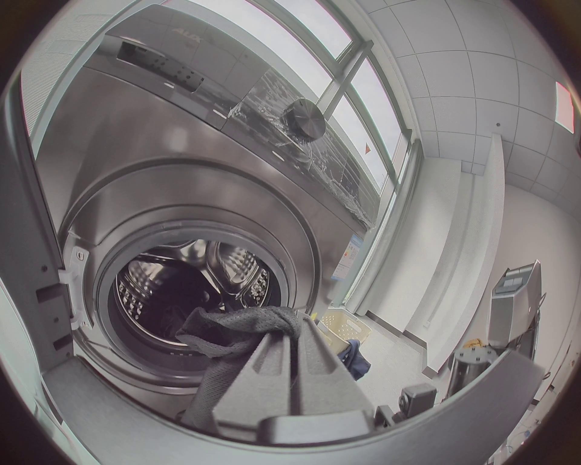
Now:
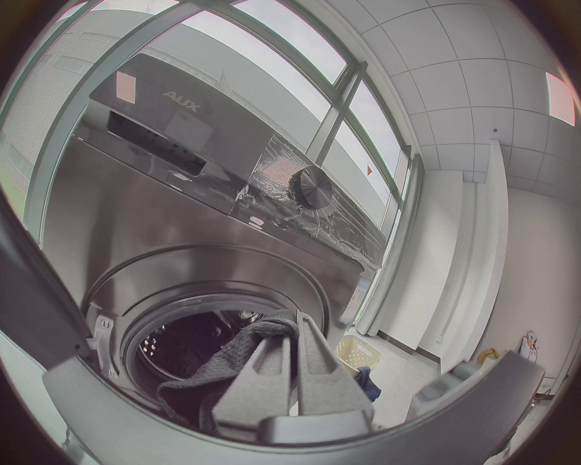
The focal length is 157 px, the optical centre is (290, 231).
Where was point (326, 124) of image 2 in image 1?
[325, 98]
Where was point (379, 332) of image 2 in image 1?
[368, 313]
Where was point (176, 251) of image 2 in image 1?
[162, 165]
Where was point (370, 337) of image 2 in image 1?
[359, 316]
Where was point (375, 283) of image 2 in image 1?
[366, 262]
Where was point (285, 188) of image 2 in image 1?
[278, 114]
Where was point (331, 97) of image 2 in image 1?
[332, 71]
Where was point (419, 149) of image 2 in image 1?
[420, 134]
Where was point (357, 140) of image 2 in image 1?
[356, 117]
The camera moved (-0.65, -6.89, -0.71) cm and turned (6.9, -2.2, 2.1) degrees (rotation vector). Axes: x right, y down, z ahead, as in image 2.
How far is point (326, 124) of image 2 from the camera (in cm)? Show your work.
In image 1: (325, 98)
Lens distortion: too large to triangulate
Depth by eye ≈ 109.0 cm
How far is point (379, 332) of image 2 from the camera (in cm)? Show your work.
In image 1: (368, 313)
Lens distortion: too large to triangulate
Depth by eye ≈ 180.7 cm
